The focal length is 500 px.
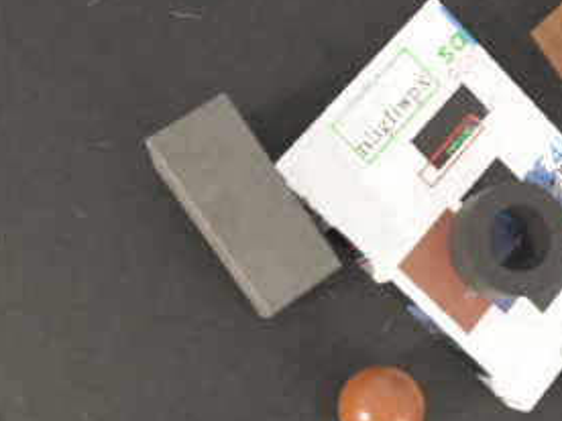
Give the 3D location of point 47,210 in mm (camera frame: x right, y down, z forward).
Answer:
(-104, 4, 237)

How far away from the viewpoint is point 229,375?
230 millimetres

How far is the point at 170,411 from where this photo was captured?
222 millimetres

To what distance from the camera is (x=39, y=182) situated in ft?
0.79

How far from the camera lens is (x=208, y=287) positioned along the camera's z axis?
238 millimetres

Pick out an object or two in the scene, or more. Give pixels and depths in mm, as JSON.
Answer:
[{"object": "ball", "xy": [381, 409], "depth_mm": 198}, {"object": "book", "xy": [426, 167], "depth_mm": 248}]

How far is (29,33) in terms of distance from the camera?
25.4cm

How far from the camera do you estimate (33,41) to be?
0.831 ft

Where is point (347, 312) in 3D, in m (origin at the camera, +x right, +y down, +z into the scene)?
(0.034, 0.053, 0.244)

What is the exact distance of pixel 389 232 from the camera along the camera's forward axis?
23.9 cm

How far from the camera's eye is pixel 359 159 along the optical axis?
244mm
